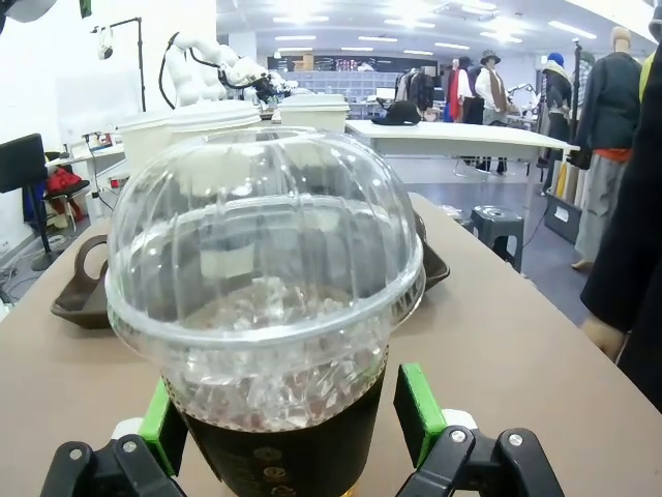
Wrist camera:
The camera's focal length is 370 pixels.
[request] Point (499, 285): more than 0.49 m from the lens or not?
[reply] no
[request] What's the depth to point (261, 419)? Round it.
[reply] I'd estimate 0.08 m.
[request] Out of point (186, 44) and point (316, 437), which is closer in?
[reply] Point (316, 437), it seems.
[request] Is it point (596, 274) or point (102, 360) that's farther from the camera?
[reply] Point (596, 274) lies farther out.
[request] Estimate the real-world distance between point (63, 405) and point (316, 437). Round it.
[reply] I get 0.24 m.
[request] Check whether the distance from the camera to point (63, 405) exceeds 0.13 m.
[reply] yes
